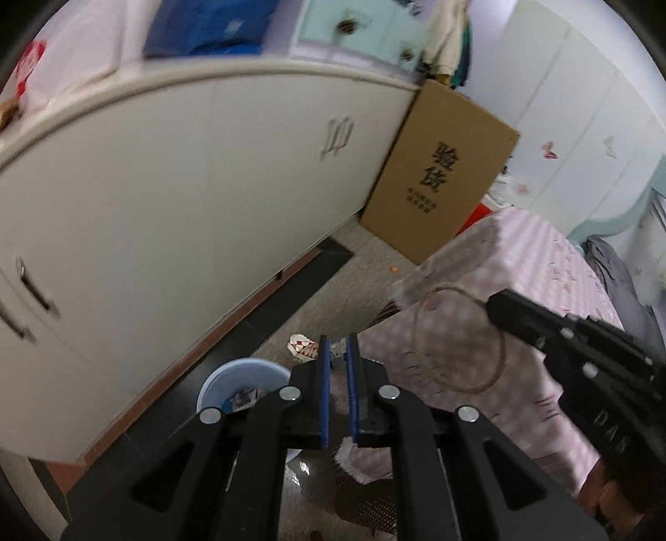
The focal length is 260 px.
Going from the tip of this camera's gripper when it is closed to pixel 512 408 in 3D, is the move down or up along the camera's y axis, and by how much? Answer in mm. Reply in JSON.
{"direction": "down", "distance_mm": 82}

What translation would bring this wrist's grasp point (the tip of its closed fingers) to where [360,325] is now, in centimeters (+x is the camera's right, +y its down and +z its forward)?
(9.7, 14.7, 84.5)

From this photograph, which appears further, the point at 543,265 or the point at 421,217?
the point at 421,217

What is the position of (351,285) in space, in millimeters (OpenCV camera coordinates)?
(66, 30, 1085)

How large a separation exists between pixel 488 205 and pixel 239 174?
134.6 cm

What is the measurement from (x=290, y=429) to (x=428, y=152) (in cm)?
112.7

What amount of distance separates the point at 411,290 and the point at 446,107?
32.24 inches

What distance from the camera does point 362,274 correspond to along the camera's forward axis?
1.141 m

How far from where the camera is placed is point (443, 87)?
0.733 m

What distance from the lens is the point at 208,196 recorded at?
40.6 cm

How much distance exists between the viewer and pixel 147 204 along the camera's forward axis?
0.296m

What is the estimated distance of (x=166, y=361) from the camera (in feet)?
1.915

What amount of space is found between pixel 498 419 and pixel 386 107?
0.922 metres

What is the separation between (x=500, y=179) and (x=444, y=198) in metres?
0.563

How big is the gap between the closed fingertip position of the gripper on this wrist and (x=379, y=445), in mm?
69

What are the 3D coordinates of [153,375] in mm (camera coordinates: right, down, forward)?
(-521, 280, 555)

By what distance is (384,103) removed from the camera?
0.708 m

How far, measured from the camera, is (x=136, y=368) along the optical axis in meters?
0.468

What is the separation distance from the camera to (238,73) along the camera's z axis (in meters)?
0.268

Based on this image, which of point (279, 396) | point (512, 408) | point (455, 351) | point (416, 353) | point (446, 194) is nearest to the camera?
point (279, 396)

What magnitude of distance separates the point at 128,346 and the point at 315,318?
0.652 metres

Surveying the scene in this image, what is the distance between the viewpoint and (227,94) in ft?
0.935

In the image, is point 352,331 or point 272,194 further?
point 352,331

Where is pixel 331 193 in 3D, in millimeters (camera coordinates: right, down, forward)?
(-16, -297, 862)

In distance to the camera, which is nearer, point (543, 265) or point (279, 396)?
point (279, 396)

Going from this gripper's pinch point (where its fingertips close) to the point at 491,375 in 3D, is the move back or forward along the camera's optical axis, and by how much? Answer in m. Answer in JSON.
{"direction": "forward", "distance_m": 0.076}

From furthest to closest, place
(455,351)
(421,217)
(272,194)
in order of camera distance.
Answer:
(421,217), (272,194), (455,351)
